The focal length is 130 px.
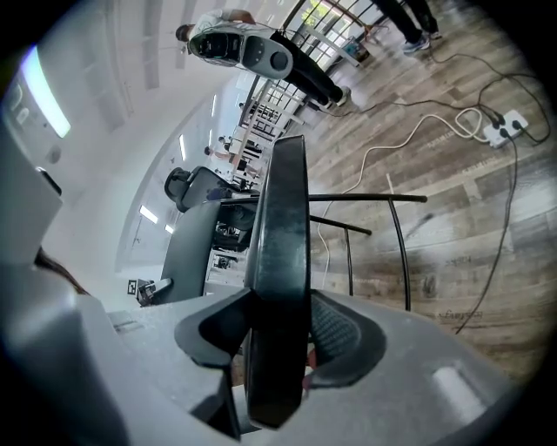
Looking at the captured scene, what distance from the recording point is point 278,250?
0.109 meters

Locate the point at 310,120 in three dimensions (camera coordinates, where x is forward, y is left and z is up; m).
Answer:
(1.513, -0.407, 1.416)

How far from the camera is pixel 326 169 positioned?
40.43 inches

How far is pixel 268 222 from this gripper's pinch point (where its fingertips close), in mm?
55

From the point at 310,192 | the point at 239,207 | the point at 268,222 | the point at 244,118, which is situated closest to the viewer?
the point at 268,222

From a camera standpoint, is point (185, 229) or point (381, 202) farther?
point (381, 202)

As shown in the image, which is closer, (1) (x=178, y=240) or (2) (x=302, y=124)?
(1) (x=178, y=240)

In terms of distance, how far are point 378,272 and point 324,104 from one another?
1796mm

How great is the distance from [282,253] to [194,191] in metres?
1.016

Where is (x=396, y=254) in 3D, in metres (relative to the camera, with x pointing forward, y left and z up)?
(0.445, -0.494, -0.134)

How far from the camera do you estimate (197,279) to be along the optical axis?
342 millimetres

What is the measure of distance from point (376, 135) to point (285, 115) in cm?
151.7

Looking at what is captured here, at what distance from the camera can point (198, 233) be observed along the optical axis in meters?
0.411

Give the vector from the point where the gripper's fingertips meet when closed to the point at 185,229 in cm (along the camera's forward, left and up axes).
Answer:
(32.1, 34.6, 3.1)

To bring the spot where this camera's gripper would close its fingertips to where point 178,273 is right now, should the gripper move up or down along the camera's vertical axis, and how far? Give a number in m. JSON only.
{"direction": "down", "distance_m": 0.110}

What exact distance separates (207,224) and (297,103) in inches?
109.11

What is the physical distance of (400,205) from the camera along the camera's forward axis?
1.534 feet

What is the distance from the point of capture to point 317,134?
1.280 meters

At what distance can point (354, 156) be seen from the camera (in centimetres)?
76.8

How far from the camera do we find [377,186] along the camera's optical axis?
0.595 m

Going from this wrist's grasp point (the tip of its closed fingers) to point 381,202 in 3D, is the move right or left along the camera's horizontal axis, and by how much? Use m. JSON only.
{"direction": "right", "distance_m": 0.514}

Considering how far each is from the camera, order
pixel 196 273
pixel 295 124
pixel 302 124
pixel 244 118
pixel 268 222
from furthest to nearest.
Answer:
1. pixel 244 118
2. pixel 295 124
3. pixel 302 124
4. pixel 196 273
5. pixel 268 222

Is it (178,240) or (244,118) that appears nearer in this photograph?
(178,240)

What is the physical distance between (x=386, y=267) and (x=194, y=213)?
84.2 cm

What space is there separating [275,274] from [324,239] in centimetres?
83.9

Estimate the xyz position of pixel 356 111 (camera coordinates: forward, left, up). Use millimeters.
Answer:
(784, -614, 906)

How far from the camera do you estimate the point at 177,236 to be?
418 millimetres
